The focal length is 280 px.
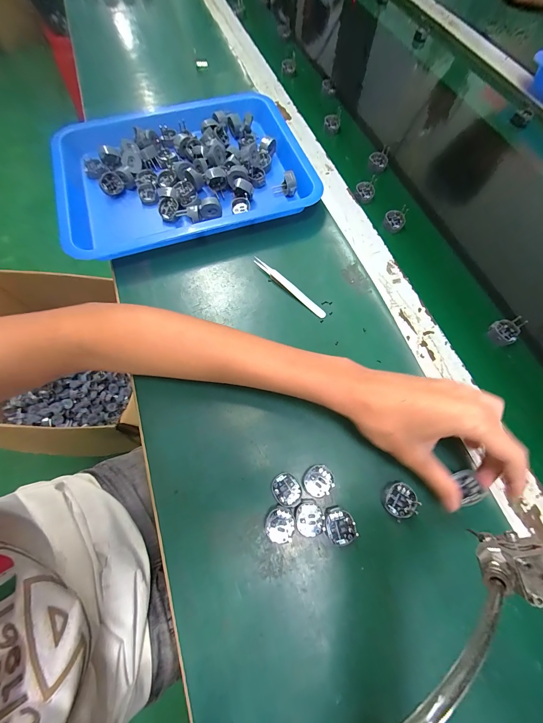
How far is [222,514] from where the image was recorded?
0.841 ft

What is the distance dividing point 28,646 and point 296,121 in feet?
2.36

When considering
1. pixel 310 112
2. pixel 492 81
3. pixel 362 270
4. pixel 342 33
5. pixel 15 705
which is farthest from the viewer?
pixel 342 33

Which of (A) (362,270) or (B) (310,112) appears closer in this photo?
(A) (362,270)

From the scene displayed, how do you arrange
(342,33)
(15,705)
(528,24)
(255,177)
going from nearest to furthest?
(15,705)
(255,177)
(528,24)
(342,33)

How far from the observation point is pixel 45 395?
0.78 metres

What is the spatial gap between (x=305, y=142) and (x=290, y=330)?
33.8 centimetres

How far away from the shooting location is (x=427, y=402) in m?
0.21

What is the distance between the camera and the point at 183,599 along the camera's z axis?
8.97 inches

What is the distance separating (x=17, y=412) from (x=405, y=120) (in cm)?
169.4

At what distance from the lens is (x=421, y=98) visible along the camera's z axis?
1.08 meters

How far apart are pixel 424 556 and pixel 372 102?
4.525ft

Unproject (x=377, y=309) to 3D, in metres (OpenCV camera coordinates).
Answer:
(0.122, -0.060, 0.329)

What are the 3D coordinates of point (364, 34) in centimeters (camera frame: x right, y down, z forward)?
(28.0, -98.9, 86.0)

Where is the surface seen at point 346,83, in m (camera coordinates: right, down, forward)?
(0.259, -0.960, 0.983)

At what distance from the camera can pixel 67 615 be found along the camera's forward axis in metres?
0.26

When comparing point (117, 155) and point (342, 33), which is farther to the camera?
point (342, 33)

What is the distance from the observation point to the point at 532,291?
0.77 m

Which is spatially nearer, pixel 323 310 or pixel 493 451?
pixel 493 451

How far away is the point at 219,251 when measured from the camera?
0.37 meters

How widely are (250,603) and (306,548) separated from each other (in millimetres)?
60

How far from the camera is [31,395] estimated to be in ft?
2.54

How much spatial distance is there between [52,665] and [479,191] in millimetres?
1539
